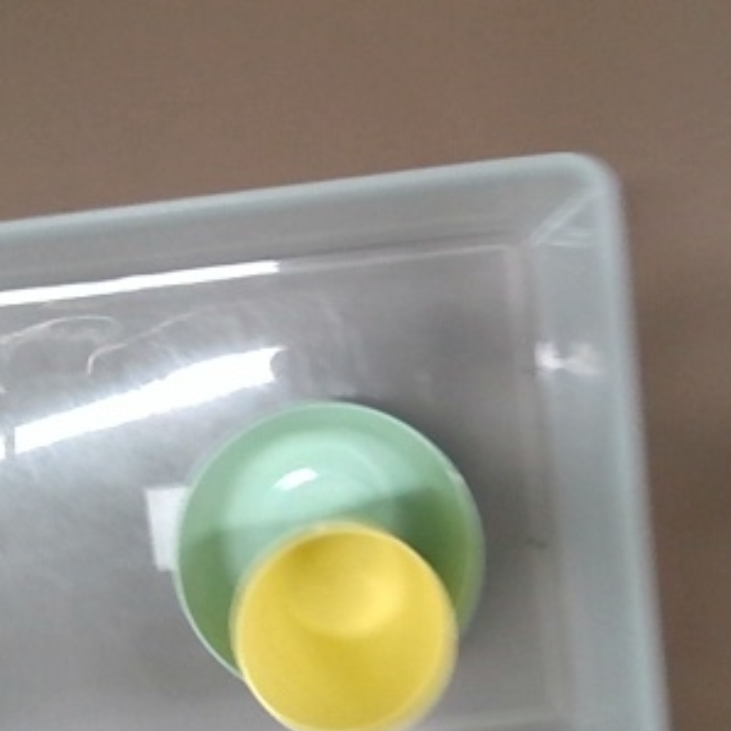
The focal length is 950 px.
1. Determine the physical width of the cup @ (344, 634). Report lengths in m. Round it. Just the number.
0.08
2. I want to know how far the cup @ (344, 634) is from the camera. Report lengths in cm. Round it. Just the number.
36
